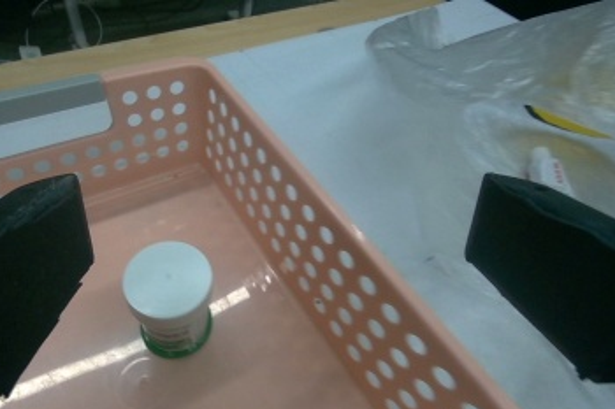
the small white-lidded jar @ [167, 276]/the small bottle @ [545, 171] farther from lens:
small bottle
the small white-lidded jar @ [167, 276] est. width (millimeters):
36
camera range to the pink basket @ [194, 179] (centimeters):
28.2
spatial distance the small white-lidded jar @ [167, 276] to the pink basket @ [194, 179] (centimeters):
12.0
